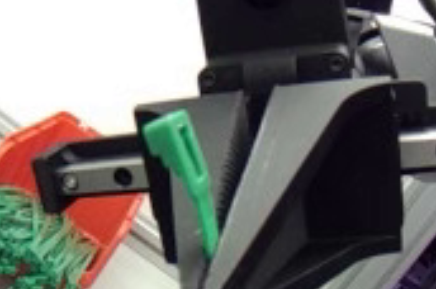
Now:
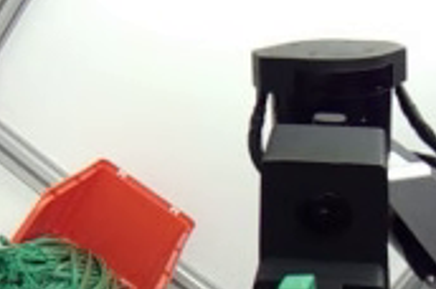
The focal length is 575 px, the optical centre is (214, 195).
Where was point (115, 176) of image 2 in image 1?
[76, 128]
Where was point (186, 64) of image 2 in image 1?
[147, 18]
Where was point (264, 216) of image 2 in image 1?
moved
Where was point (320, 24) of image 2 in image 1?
out of view
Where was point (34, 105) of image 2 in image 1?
out of view
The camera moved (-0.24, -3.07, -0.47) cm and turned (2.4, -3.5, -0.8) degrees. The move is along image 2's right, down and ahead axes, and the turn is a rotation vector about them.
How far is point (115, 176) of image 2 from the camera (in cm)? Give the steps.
Match in image 1: (76, 128)
Lens distortion: small
Corrected for the turn = (76, 128) rotated by (-2.4, 3.5, 0.8) degrees = (114, 151)
Disparity in y = 151 − 176 = -25 px
Pixels from centre = 151 − 195 = -44 px
Depth = (focal length × move down − pixels from centre × move ahead) / disparity = (575 × (-3.07) − (-44) × (-0.47)) / (-25) = (-1765.25 − 20.68) / (-25) = -1785.93 / (-25) = 71.4 cm
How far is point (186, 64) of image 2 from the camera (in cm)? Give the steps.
Match in image 1: (147, 18)
Lens distortion: too large to triangulate
Depth by eye ≈ 78.5 cm
